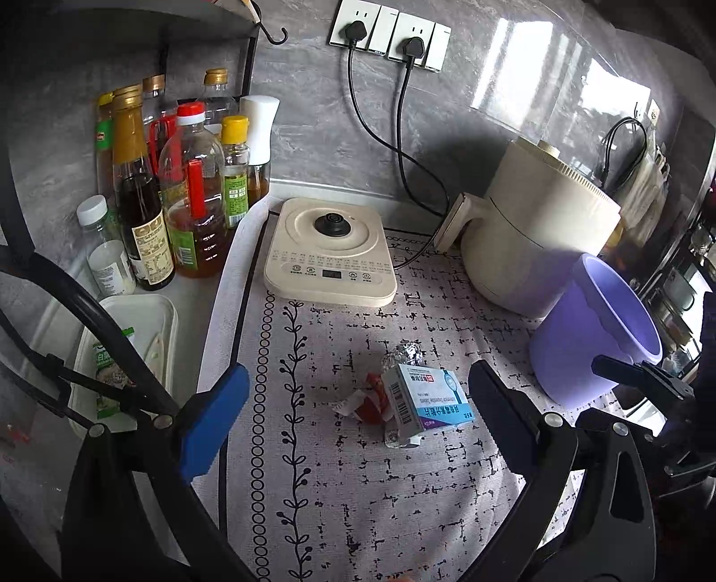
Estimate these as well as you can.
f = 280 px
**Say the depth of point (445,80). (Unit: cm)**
about 33.9 centimeters

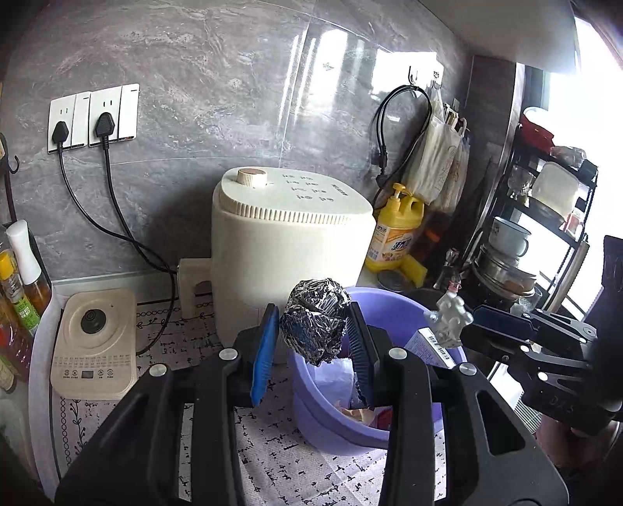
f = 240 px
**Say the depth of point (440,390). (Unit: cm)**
about 6.3 centimeters

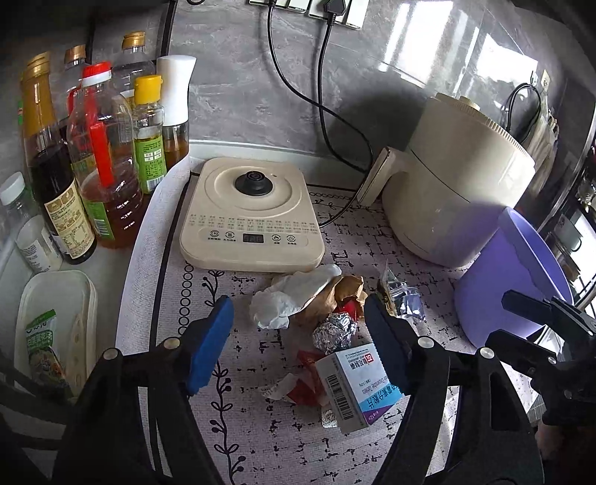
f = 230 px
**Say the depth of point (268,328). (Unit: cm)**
about 18.3 centimeters

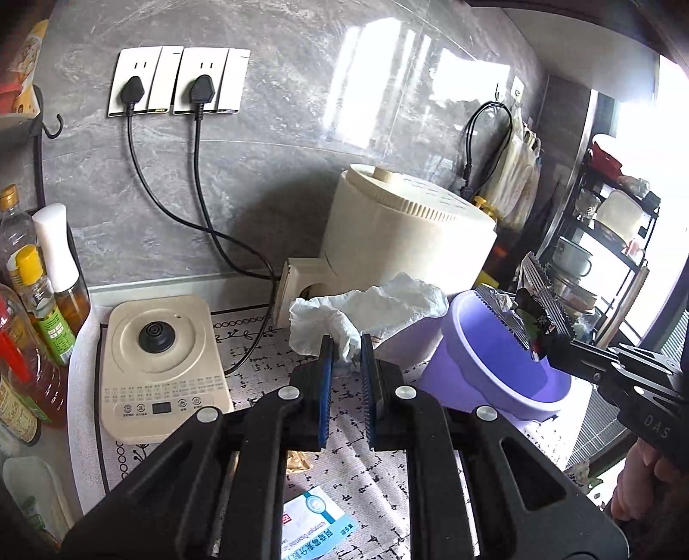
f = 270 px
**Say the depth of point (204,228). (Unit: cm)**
about 30.7 centimeters

